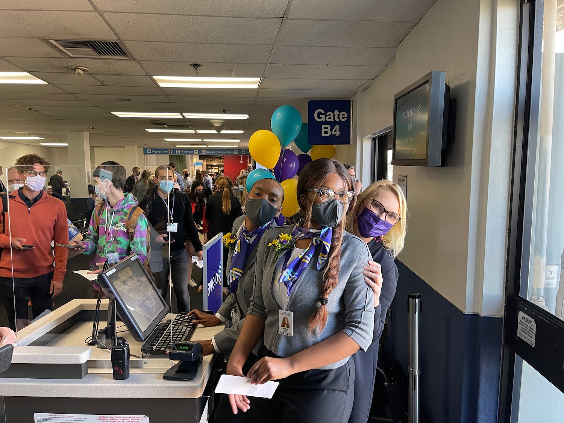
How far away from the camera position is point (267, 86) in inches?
184

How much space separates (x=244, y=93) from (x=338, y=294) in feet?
14.2

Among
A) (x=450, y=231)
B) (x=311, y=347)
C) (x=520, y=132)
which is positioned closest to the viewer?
(x=311, y=347)

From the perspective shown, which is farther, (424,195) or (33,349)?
(424,195)

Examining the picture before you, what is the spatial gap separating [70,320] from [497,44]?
237 cm

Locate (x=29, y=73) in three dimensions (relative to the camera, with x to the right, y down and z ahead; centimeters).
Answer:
(-265, -145, 414)

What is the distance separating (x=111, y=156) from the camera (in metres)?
18.8

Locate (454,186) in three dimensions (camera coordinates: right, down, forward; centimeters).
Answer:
(92, -13, 210)

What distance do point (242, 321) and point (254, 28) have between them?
2.11 metres

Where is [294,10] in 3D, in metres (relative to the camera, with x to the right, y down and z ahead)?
(0.08, -1.25, 2.44)

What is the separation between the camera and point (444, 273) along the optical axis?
2215mm

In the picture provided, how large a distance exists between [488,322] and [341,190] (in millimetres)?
1158

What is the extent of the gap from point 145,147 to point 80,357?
672 inches

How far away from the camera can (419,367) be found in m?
2.37

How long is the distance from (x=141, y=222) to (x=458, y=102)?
1.71m

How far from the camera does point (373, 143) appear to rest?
487 cm

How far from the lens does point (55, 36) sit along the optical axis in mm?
2943

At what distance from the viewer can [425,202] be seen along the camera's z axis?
255cm

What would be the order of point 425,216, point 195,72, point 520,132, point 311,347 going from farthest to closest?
point 195,72 → point 425,216 → point 520,132 → point 311,347

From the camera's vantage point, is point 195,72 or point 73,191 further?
point 195,72

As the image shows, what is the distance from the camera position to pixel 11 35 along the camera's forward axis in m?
2.95

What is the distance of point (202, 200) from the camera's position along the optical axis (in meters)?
8.26

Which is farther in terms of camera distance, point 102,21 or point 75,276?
point 102,21
